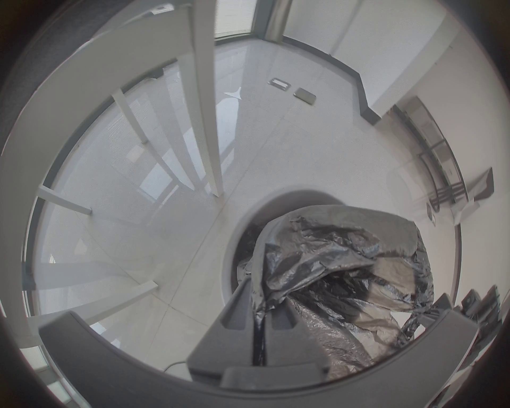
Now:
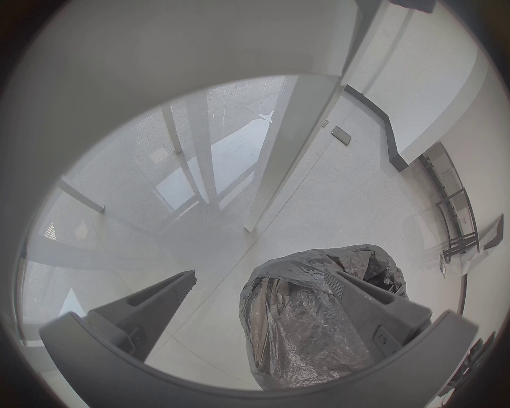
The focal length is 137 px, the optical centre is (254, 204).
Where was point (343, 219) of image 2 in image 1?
[310, 172]
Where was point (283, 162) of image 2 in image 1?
[197, 119]
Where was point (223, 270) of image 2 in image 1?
[199, 234]
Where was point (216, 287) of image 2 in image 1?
[196, 250]
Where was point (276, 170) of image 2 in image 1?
[197, 128]
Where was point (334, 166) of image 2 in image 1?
[297, 125]
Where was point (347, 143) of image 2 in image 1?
[311, 103]
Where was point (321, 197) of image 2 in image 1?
[285, 155]
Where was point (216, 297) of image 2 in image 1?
[198, 260]
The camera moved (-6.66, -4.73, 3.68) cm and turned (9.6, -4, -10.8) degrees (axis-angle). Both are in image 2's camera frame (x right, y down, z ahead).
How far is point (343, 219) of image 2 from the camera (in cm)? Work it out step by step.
Match in image 1: (310, 172)
Lens distortion: too large to triangulate
Depth by eye ≈ 43.7 cm
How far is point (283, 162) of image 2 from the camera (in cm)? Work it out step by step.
Match in image 1: (197, 119)
Lens distortion: too large to triangulate
Depth by eye ≈ 12.2 cm
